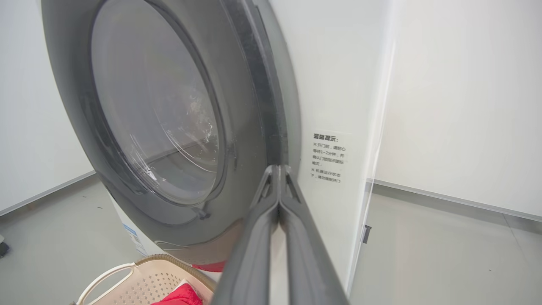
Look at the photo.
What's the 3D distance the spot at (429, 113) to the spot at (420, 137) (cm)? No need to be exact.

8 centimetres

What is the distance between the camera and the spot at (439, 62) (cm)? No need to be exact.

57 centimetres

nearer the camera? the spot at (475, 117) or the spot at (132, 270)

the spot at (132, 270)

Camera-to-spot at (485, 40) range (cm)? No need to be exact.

50 centimetres

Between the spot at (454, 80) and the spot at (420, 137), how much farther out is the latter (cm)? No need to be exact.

10 centimetres

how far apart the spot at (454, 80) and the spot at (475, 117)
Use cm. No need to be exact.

13 centimetres

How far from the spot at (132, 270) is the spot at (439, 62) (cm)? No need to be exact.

94 centimetres

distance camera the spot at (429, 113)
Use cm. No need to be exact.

63 centimetres

